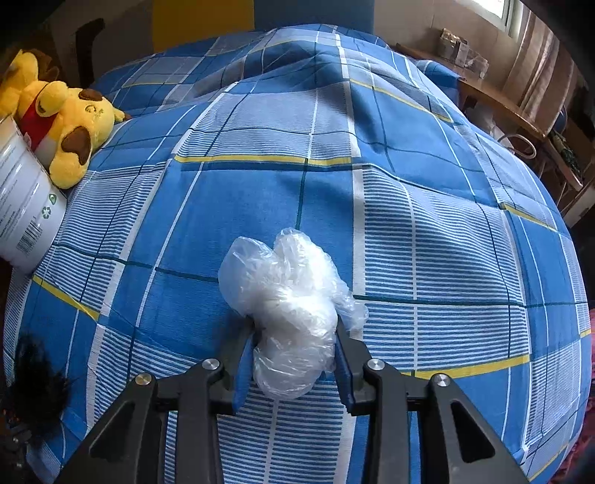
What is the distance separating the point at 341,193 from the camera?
15.9 cm

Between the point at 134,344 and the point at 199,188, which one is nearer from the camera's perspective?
the point at 134,344

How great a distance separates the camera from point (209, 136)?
0.200 meters

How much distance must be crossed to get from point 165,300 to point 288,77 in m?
0.323

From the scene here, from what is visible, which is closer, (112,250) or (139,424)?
(139,424)

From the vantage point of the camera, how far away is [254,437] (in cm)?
9.4

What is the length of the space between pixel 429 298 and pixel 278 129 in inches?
7.82

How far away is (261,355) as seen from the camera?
96 mm

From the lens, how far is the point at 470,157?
0.636 feet

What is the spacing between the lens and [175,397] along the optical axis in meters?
0.061

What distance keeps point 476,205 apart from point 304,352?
0.206m

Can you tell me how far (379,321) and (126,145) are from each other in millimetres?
334

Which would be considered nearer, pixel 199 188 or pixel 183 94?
pixel 199 188

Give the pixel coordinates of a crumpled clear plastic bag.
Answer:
(286, 298)

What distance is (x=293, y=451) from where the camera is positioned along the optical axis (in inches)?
3.56

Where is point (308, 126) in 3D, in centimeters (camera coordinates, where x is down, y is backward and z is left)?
(-13.5, -20.2, -1.7)

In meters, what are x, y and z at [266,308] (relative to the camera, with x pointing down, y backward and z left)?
(0.021, -0.096, 0.011)

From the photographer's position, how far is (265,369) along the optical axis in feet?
0.308
